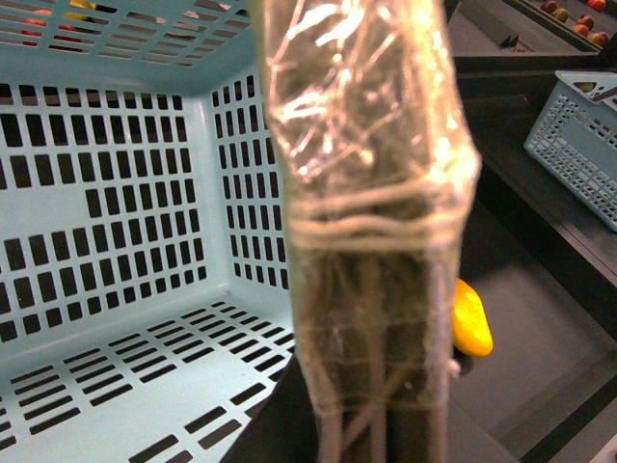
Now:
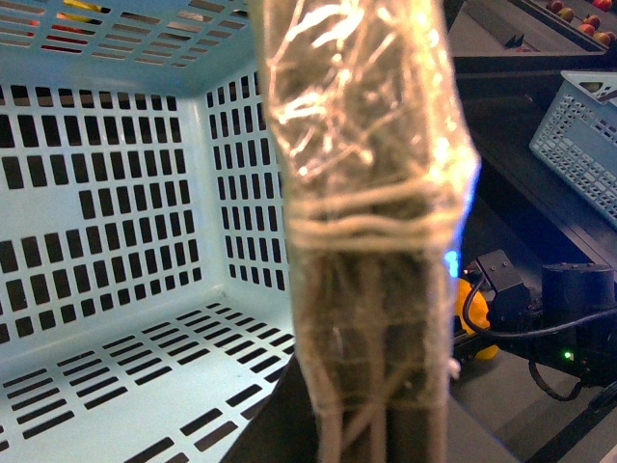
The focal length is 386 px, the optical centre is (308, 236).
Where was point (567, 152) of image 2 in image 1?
[561, 152]
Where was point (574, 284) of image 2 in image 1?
moved
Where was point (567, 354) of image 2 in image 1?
moved
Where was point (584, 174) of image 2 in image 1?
[578, 173]
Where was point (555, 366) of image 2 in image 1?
moved
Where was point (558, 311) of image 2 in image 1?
moved
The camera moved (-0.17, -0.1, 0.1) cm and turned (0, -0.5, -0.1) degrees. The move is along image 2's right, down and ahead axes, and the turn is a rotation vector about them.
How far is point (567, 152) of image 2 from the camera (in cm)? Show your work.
Match in image 1: (561, 152)
Lens distortion: small
Without the rotation = (561, 152) rotated by (0, 0.5, 0.1) degrees = (566, 152)
Disparity in x = 566 - 567 = -1 px, too small to triangulate
Depth by eye ≈ 91.9 cm
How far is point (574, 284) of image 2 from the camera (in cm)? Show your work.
Match in image 1: it moved, so can't triangulate
Depth by eye ≈ 34.1 cm
